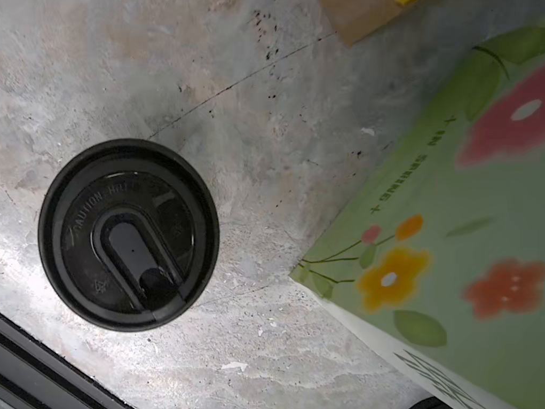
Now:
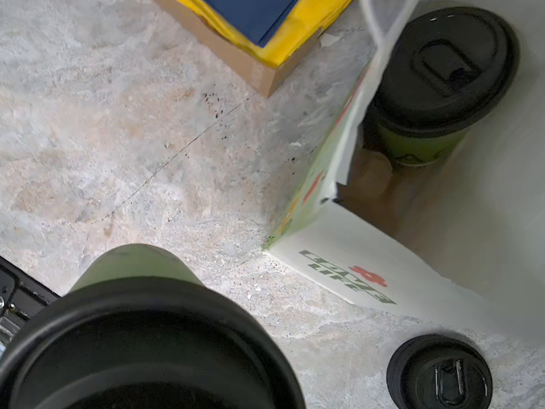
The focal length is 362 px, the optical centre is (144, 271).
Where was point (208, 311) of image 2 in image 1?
moved
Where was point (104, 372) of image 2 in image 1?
moved
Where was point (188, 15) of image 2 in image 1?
out of view
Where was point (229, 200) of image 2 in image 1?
[260, 197]
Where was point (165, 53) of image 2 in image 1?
out of view
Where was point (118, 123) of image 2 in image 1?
[104, 27]
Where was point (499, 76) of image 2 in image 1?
out of view
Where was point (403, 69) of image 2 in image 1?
out of view
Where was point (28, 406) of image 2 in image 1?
moved
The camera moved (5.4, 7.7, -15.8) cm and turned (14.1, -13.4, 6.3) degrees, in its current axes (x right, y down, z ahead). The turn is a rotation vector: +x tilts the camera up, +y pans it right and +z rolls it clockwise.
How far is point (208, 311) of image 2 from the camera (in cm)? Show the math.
Match in image 1: it moved, so can't triangulate
Estimated depth ≈ 8.4 cm
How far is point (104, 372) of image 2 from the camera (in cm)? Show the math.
Match in image 1: it moved, so can't triangulate
Estimated depth ≈ 7.5 cm
